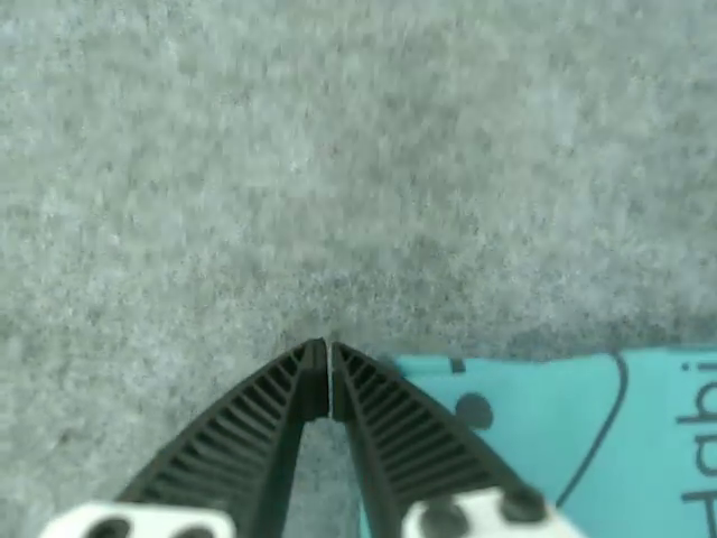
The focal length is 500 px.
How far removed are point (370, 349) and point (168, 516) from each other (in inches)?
3.60

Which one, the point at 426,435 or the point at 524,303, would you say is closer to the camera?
the point at 426,435

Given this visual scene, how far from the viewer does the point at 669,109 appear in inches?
7.92

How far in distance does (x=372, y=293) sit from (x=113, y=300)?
77 millimetres

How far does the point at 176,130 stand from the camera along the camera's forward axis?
0.162 m

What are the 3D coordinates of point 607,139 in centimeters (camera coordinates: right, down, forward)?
(9.5, -5.0, 19.2)

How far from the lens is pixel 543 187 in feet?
0.598

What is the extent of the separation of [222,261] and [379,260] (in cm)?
4.9

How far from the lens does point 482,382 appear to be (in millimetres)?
143

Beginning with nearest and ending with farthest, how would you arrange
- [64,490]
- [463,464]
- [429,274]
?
[463,464], [64,490], [429,274]

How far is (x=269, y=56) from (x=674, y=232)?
0.160 m

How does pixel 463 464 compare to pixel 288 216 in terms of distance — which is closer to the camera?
pixel 463 464

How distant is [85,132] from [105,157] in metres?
0.010

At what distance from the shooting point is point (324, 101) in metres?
0.174

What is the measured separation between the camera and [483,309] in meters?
0.168

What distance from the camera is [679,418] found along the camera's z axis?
14.1 centimetres

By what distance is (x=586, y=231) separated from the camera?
0.182 metres

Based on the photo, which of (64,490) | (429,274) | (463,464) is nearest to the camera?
(463,464)

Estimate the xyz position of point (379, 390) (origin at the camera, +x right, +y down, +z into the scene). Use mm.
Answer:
(5, 26, 110)

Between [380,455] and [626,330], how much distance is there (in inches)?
4.90

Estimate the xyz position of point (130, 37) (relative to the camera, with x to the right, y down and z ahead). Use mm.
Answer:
(-74, -76, 166)

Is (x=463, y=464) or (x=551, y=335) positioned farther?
(x=551, y=335)

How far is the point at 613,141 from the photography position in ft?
0.632
